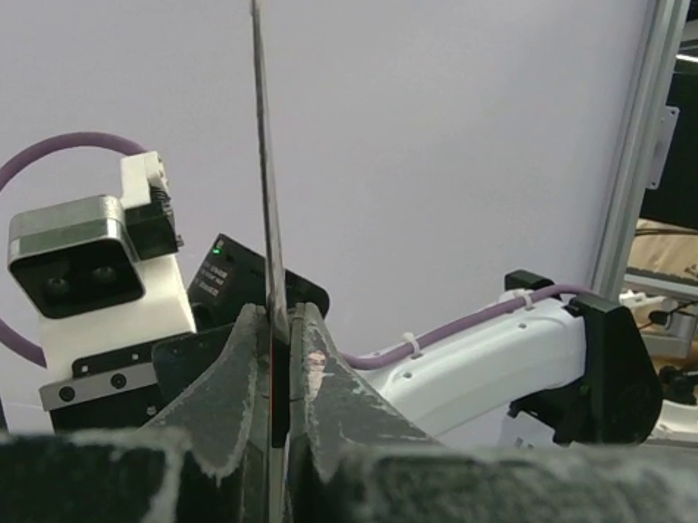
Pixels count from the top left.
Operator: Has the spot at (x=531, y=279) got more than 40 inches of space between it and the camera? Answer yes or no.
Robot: no
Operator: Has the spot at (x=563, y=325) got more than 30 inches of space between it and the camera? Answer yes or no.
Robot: no
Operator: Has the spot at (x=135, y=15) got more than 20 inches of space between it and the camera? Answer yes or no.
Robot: yes
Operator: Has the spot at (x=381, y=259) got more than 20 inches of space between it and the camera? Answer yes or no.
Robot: yes
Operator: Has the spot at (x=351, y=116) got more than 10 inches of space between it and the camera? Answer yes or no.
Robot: yes
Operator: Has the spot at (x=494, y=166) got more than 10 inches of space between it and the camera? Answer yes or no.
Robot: yes
